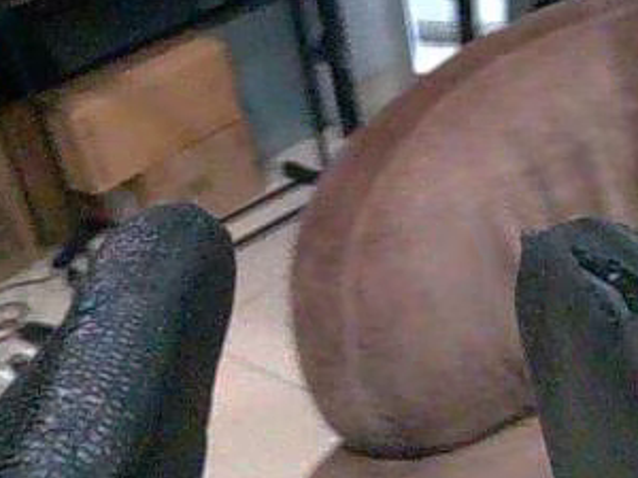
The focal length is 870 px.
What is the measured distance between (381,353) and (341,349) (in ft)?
0.113

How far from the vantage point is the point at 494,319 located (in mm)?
765

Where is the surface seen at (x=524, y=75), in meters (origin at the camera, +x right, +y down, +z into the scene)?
(0.185, -0.148, 0.771)

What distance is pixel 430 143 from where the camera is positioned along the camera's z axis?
0.755 m

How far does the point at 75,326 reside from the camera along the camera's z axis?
8.3 cm

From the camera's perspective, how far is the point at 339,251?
2.429 ft

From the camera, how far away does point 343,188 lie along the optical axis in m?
0.762

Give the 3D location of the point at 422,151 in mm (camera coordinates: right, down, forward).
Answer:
(90, -77, 753)

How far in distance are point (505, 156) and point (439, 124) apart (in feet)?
0.211

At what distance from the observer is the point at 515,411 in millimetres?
799

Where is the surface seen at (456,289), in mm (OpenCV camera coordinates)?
(118, 44, 750)

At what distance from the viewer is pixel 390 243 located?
0.734 metres

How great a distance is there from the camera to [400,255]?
73.5 centimetres

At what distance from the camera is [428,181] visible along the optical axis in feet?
2.448

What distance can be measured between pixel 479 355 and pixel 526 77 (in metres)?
0.253
